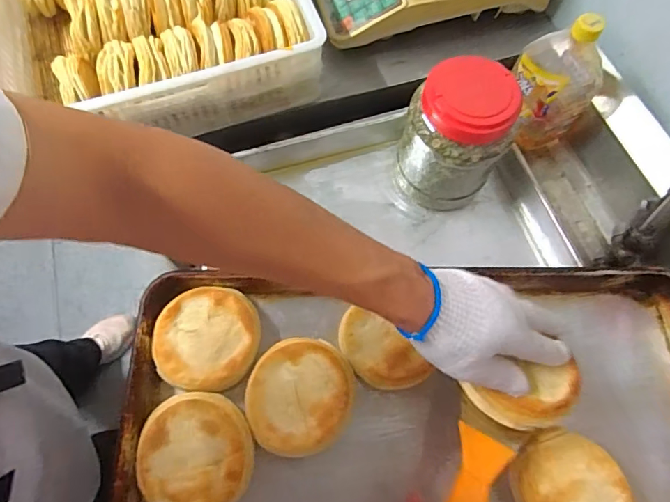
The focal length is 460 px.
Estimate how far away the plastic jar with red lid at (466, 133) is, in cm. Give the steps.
Edges: (477, 55), (435, 211)
True size ≈ 20.0 cm
Size in pixels = sqrt((477 - 435)^2 + (211 - 55)^2) = 162 px
Distance from the camera = focal length * true size / size in pixels = 460 * 20.0 / 162 = 56.8 cm
